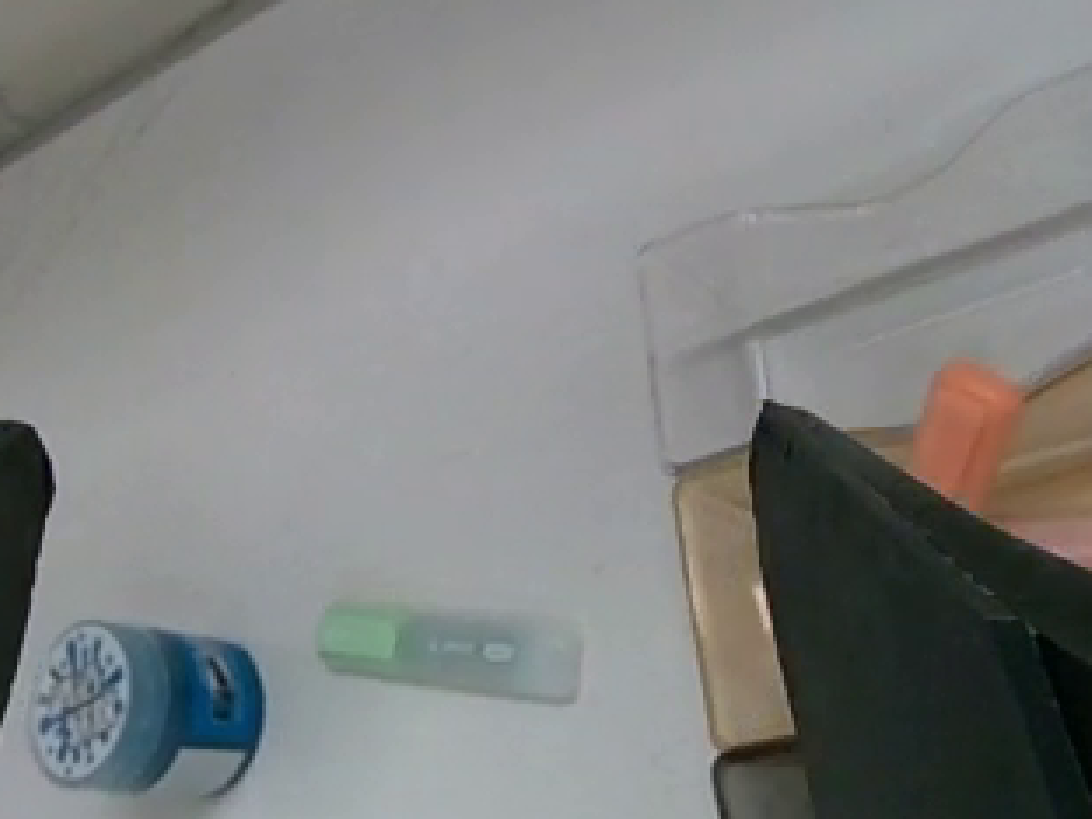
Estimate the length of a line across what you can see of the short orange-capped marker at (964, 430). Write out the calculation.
Real size: about 2.4 cm
Endpoints: (922, 412), (1009, 451)
Size in the image = sqrt((1009 - 922)^2 + (451 - 412)^2) = 95 px
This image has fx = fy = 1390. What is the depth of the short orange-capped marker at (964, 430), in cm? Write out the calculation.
Depth = focal length * real size / size in the image = 1390 * 2.4 / 95 = 35.1 cm
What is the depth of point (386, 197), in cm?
62.1
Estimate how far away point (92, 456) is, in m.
0.69
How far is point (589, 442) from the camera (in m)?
0.51
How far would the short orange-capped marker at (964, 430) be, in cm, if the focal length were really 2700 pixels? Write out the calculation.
Depth = focal length * real size / size in the image = 2700 * 2.4 / 95 = 68.2 cm
